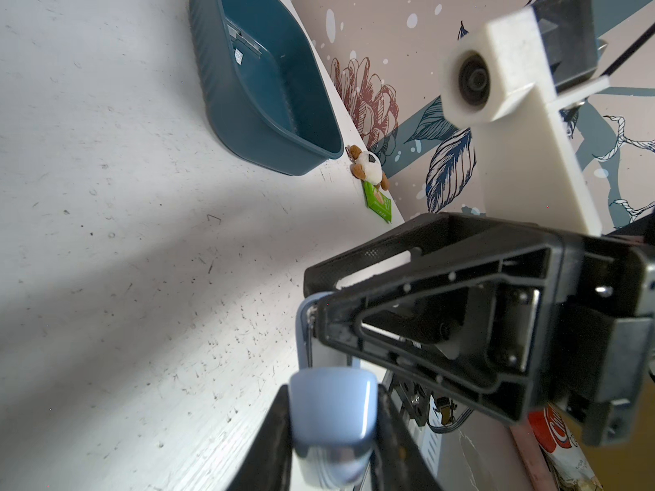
<question>How far off is the spot at pixel x=360, y=271 from whoever took this picture (cm)?</question>
<answer>13.2</answer>
<question>Taking the spot at pixel x=16, y=134 as the closer one, how much farther is the teal tray seen at x=237, y=119 (cm)?</question>
<answer>9.5</answer>
<question>Is the spot at pixel x=39, y=307 set back farther from the camera than the spot at pixel x=154, y=246?</question>
<answer>Nope</answer>
<question>Guess how far the spot at pixel x=115, y=315 is from the lens. Answer in cm.</question>
<answer>16.4</answer>
<question>What's the distance to the spot at pixel x=139, y=476 from the camera position (cm)?</question>
<answer>14.8</answer>
